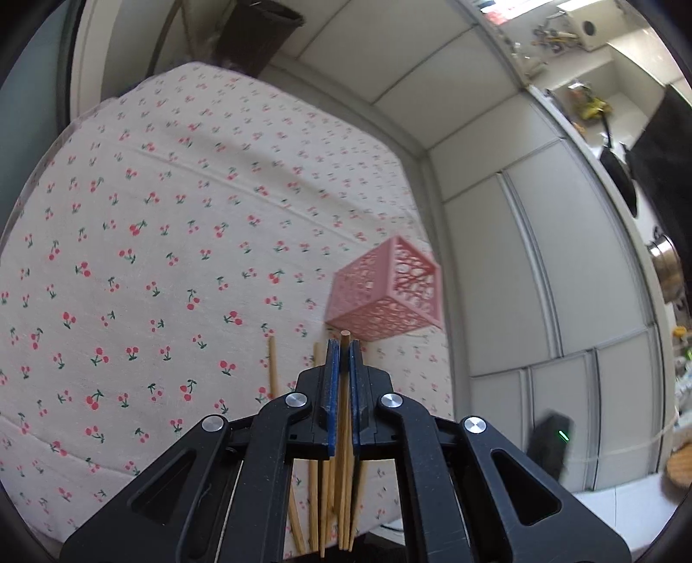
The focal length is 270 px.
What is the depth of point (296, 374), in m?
0.251
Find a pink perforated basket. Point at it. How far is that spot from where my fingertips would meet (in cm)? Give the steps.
Where the fingertips would meet: at (345, 352), depth ≈ 13.1 cm
Pink perforated basket: at (389, 290), depth ≈ 22.0 cm
Forward = object depth - fingertip depth = 22.0 - 13.1 = 8.9 cm
Right of the fingertips ≈ 3.7 cm
Down from the fingertips ≈ -2.8 cm
Distance = √(forward² + right² + down²) = √(8.9² + 3.7² + (-2.8)²) = 10.0 cm
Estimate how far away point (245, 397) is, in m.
0.210
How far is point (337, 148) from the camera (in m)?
0.411
